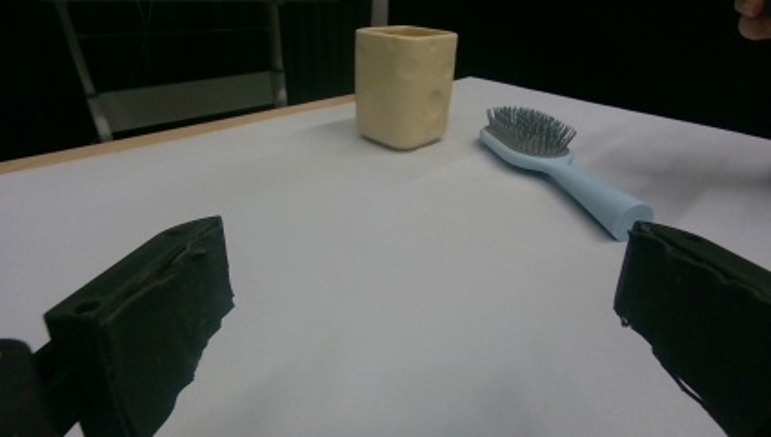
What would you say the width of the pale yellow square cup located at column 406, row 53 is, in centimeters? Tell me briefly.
About 10.0 cm.
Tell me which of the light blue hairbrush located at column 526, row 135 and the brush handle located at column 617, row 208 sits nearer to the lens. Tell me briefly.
The closer one is the brush handle.
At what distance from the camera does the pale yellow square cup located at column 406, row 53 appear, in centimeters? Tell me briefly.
I'd say 36.4 cm.
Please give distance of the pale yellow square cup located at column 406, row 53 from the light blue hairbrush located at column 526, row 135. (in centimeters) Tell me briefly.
It comes to 14.0 cm.
